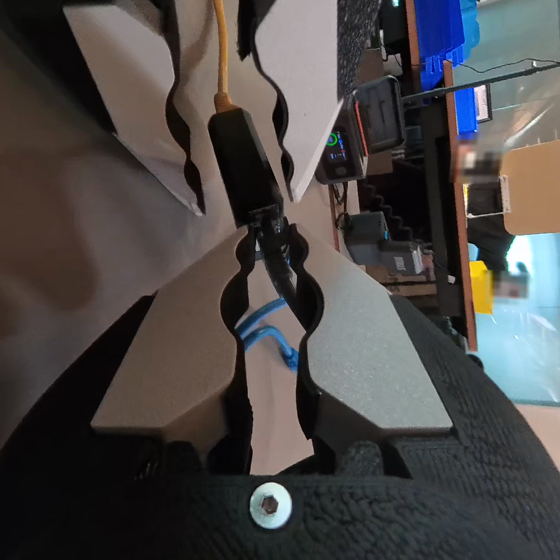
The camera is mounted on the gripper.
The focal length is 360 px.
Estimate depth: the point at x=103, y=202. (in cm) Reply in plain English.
13.1 cm, roughly.
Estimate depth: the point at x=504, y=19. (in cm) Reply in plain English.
304.9 cm, roughly.
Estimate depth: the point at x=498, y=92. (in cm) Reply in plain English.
318.9 cm, roughly.
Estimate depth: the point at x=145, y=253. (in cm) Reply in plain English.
15.0 cm, roughly.
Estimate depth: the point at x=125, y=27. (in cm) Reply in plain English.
9.4 cm, roughly.
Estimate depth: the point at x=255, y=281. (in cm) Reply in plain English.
23.9 cm, roughly.
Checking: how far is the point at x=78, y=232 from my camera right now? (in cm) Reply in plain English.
I'd say 12.2 cm.
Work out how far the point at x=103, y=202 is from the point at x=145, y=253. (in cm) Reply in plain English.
Looks like 2.7 cm.
